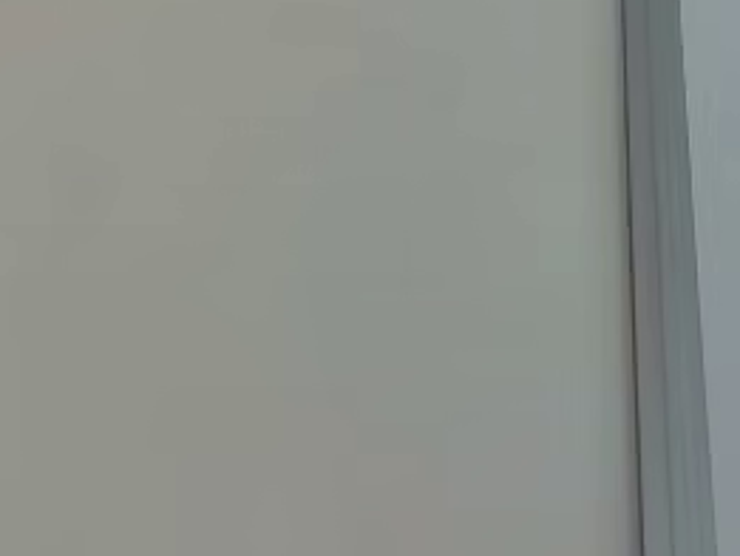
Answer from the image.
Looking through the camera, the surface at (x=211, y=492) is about 42.3 centimetres away.
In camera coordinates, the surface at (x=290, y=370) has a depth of 44.4 centimetres.
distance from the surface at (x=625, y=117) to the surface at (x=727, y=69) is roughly 3.7 centimetres
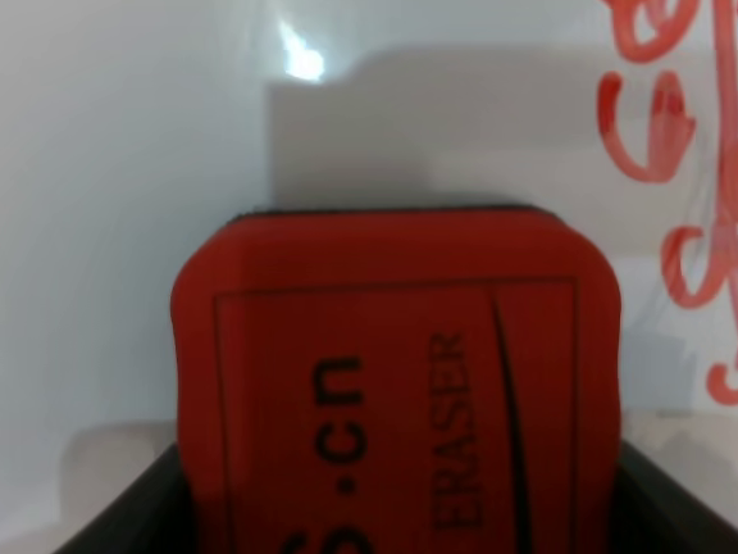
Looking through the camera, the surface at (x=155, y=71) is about 9.8 centimetres away.
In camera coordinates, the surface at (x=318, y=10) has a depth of 9.8 centimetres.
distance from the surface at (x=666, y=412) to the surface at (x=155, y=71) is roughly 8.6 centimetres
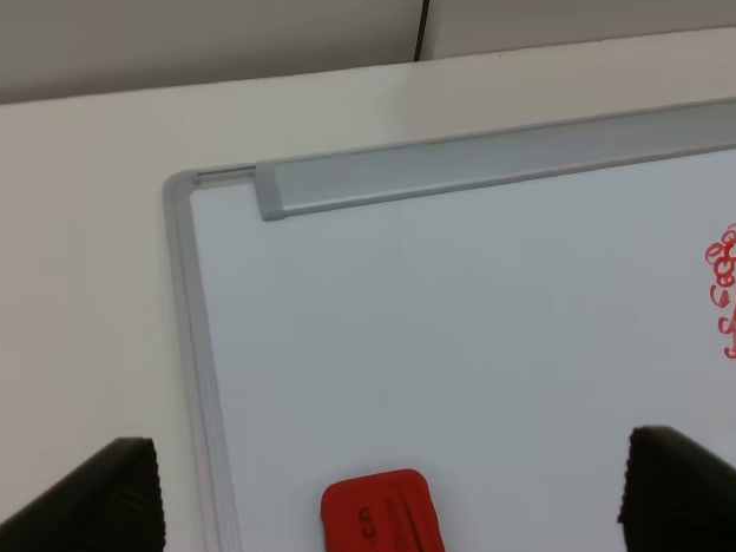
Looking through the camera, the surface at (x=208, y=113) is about 53.4 centimetres away.
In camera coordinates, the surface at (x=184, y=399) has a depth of 41.5 centimetres.
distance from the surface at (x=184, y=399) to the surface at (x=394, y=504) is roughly 13.6 centimetres
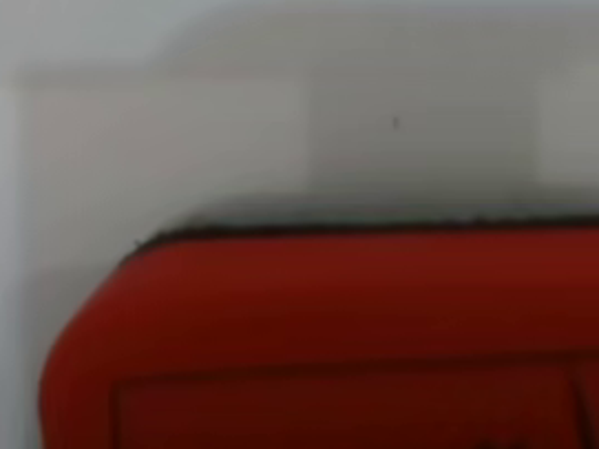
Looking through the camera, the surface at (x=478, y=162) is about 11.5 centimetres away.
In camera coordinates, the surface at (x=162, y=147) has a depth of 11.6 centimetres.
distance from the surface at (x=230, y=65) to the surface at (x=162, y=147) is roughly 0.9 centimetres
